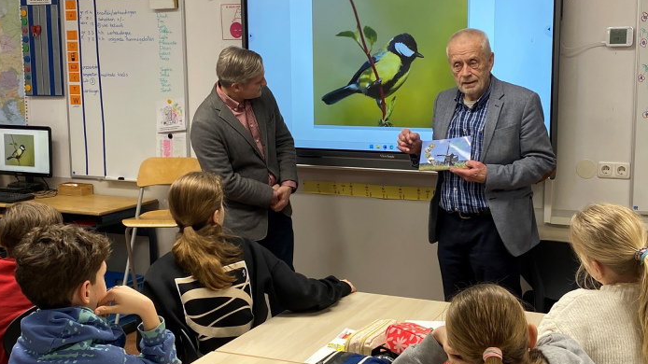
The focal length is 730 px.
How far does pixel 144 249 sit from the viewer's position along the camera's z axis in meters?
4.99

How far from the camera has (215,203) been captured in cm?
240

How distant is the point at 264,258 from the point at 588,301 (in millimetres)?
1087

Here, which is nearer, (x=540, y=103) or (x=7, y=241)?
(x=7, y=241)

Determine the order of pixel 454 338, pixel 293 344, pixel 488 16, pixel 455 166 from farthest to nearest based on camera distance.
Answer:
pixel 488 16 → pixel 455 166 → pixel 293 344 → pixel 454 338

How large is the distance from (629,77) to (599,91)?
0.15 meters

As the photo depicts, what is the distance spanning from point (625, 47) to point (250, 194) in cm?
191

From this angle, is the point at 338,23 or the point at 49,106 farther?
the point at 49,106

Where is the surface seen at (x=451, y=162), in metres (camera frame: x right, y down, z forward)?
(0.53, -0.08, 3.03)

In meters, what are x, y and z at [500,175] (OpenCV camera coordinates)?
(0.73, -0.02, 2.97)

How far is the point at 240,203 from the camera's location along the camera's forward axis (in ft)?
11.3

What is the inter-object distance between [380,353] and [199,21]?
304 centimetres

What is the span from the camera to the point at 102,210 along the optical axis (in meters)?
4.48

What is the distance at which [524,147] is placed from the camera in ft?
10.0

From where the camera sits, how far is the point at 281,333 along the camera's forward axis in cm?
230

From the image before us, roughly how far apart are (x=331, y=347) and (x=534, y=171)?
133 cm

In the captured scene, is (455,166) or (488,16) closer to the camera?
(455,166)

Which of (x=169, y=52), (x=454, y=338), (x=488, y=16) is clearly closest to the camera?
(x=454, y=338)

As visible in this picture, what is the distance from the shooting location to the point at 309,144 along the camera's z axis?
13.8 ft

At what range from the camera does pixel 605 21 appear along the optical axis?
348 centimetres

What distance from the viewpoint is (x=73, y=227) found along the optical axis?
1.80 meters

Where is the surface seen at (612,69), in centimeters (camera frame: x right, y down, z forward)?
(139, -54, 350)

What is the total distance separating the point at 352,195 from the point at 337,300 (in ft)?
5.56
